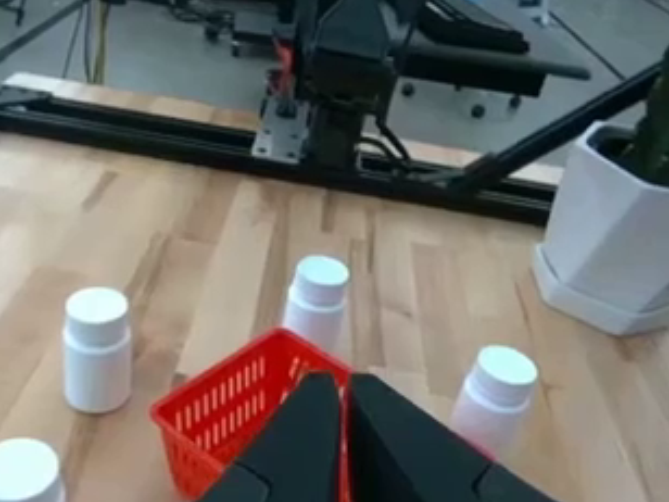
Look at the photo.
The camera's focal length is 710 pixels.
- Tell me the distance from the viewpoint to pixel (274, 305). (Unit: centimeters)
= 55.4
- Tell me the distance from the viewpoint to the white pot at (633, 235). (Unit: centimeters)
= 56.2
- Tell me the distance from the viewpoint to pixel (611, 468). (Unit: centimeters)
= 47.0
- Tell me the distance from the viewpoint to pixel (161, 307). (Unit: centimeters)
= 52.3
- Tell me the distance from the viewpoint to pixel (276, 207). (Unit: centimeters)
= 69.1
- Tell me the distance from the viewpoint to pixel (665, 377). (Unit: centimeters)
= 57.1
